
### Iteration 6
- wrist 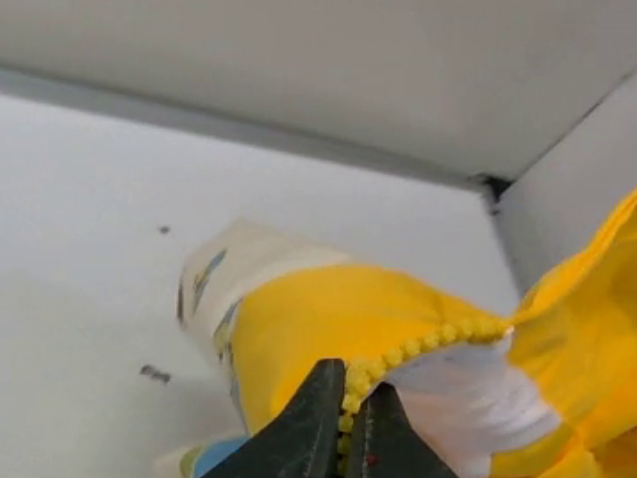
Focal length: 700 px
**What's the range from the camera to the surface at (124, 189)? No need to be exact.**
Close to 76 cm.

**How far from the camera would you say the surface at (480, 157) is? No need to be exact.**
Roughly 110 cm from the viewpoint.

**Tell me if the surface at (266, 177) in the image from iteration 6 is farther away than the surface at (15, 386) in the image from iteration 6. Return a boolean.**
true


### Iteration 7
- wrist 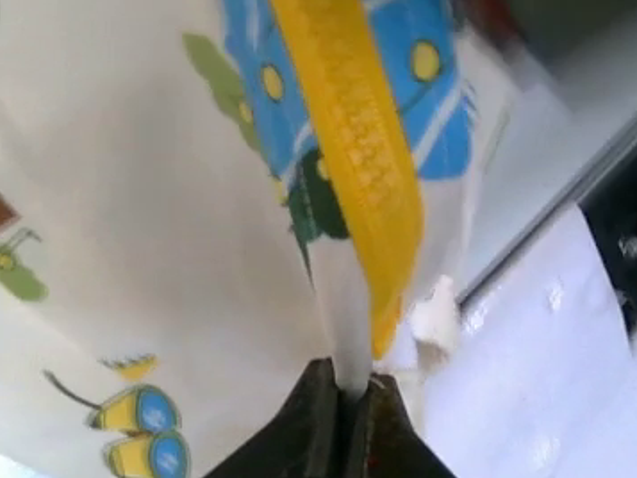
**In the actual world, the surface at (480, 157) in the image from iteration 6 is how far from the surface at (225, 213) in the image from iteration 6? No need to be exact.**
The distance is about 47 cm.

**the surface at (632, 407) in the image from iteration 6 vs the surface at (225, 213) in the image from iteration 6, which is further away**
The surface at (225, 213) in the image from iteration 6 sits farther back.

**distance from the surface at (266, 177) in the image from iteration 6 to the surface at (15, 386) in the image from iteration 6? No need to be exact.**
About 39 cm apart.

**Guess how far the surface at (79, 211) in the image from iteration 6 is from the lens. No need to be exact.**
Its depth is about 72 cm.

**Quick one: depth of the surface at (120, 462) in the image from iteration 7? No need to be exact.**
Around 28 cm.

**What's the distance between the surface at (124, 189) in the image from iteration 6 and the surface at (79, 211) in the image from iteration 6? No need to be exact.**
It comes to 6 cm.

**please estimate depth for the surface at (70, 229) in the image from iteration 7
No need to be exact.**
Looks like 26 cm.

